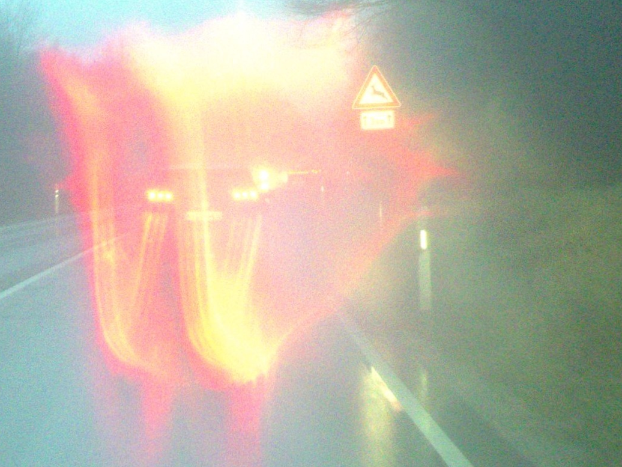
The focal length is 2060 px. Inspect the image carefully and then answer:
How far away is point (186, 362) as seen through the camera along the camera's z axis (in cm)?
2604

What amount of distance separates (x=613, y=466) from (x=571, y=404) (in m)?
2.72

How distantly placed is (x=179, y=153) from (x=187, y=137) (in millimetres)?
280

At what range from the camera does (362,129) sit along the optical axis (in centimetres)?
3548

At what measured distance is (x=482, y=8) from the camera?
116 feet

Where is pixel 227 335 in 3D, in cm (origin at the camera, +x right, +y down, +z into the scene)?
(-105, 128, 2618)

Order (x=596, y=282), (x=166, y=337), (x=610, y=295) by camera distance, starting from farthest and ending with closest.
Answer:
1. (x=166, y=337)
2. (x=596, y=282)
3. (x=610, y=295)

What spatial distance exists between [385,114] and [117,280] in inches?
411

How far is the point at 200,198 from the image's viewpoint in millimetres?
25955

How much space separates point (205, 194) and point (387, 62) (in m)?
10.1

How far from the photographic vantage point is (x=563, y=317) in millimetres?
17864

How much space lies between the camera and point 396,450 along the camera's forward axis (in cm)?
3558

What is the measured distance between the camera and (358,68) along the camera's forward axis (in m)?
35.4

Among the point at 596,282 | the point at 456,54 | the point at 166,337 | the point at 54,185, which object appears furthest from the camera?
the point at 54,185

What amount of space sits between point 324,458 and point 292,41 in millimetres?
7134

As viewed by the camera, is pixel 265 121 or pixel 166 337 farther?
pixel 265 121

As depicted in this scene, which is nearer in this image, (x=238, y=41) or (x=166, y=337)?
(x=166, y=337)

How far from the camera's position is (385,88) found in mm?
35358

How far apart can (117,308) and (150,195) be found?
1.49 metres

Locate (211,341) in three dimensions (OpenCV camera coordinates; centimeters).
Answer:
(-126, 137, 2616)

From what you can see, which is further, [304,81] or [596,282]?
[304,81]

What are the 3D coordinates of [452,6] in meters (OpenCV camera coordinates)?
(2.42, -3.85, 35.31)

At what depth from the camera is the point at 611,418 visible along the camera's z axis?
12645 mm
